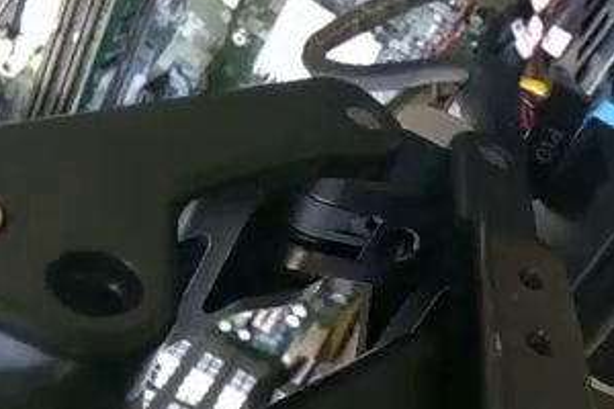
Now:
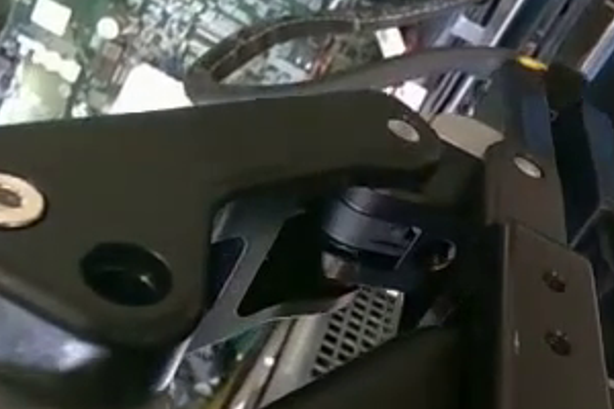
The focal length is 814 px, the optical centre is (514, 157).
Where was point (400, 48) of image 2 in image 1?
out of view
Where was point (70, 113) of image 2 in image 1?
[229, 38]
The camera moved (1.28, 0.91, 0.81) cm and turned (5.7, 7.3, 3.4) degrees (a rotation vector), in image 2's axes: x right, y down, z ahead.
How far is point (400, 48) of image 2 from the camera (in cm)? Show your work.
Match in image 1: out of view, so can't triangulate
Depth by eye ≈ 28.5 cm
